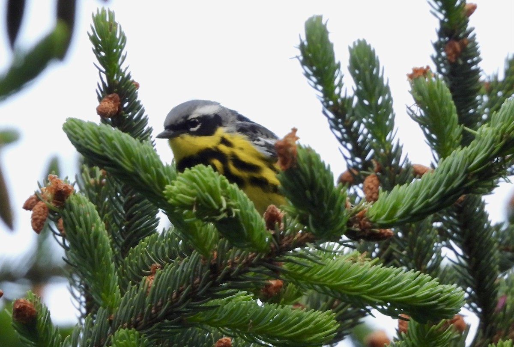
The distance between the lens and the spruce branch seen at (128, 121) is 35.8cm.
